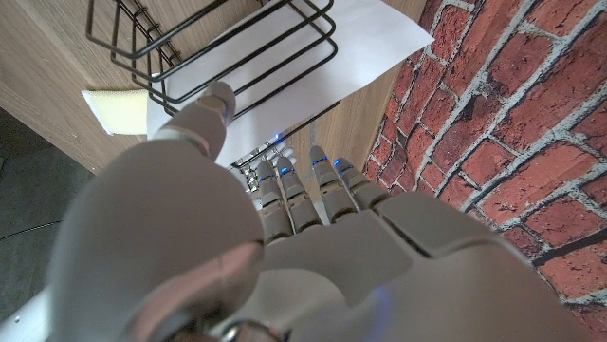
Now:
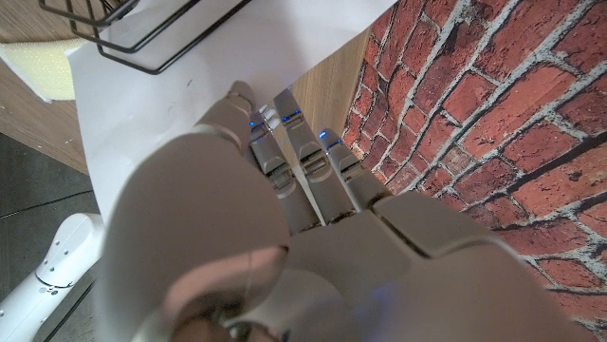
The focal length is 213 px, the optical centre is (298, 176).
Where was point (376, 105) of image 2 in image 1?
[394, 156]
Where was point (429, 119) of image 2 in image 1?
[447, 177]
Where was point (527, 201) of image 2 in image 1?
[556, 279]
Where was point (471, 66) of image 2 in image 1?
[489, 135]
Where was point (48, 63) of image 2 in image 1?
[119, 106]
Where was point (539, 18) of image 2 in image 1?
[554, 101]
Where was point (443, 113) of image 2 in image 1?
[461, 174]
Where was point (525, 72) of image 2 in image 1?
[545, 147]
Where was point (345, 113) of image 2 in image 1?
[364, 159]
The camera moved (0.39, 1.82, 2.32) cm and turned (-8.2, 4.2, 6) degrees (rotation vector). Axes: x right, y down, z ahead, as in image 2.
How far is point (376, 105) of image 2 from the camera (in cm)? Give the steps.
Match in image 1: (394, 156)
Lens distortion: small, but non-square pixels can throw off triangulation
Depth ≈ 67.4 cm
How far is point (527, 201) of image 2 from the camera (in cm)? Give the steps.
Match in image 1: (556, 279)
Lens distortion: small, but non-square pixels can throw off triangulation
Depth ≈ 41.2 cm
